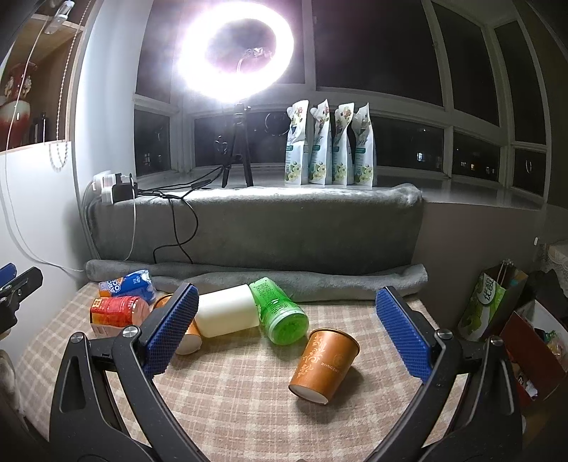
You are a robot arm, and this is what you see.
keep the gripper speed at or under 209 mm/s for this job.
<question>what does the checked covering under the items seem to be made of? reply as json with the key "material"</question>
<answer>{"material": "fabric"}</answer>
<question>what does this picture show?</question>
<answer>a two-fingered gripper faces a few cups and cans lying on a checked cloth, with a lit ring light in front of dark windows behind them.</answer>
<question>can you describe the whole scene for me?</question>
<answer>it's an indoor spot by a bay of windows that look dark outside, lit by a bright ring light on a tripod. several cups and cans lie on a checked cloth, with grey fabric along the back and four upright bags on the ledge above. there's a shelf on the left and some boxes on the right.</answer>
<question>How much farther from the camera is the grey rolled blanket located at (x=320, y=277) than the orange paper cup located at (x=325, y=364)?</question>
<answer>18.9 cm</answer>
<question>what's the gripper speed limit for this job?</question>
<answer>209 mm/s</answer>
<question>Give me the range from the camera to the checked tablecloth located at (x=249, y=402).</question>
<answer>20.3 cm</answer>
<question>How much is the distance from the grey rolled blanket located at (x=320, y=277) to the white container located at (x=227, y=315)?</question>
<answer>18.3 cm</answer>
